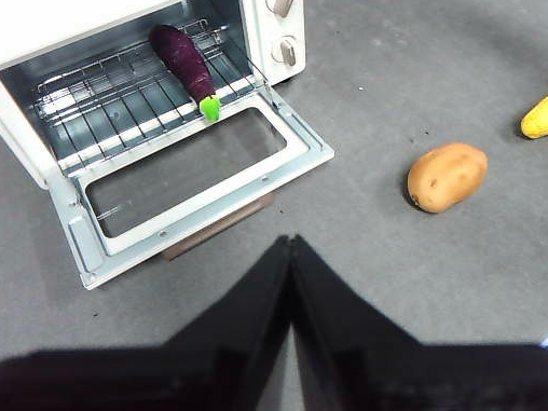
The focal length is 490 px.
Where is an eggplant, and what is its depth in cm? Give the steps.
Position in the image: (172, 44)
Edges: (178, 79), (203, 60)
Span in the image = √((203 - 178)² + (79 - 60)²) = 31 px
Real span ≈ 3.6 cm
Distance from the camera = focal length · real span / span in the image = 490 · 3.6 / 31 = 56.9 cm
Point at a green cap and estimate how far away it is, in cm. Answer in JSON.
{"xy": [210, 104], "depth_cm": 53.3}
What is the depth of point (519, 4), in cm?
77.9
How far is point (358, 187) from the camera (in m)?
0.576
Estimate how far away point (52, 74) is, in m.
0.644
